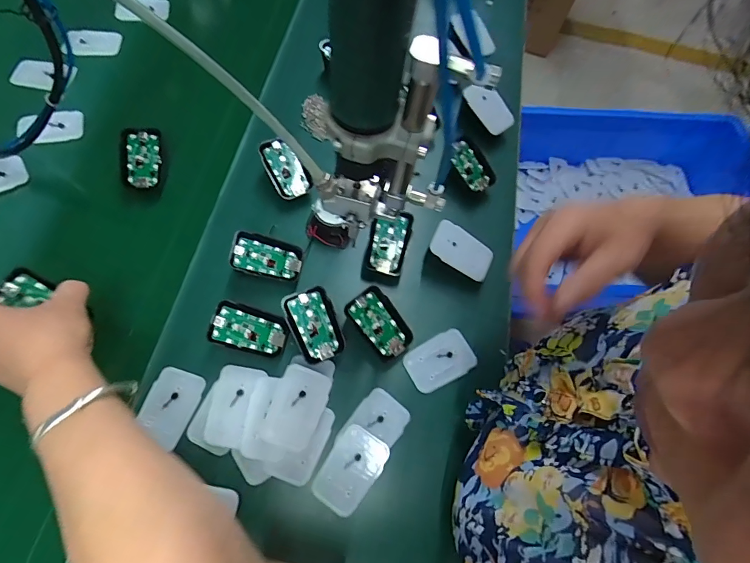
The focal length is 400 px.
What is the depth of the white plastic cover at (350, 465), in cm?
36.5
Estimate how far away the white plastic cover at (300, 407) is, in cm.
36.4
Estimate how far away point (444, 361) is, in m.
0.414
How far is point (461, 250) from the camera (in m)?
0.433
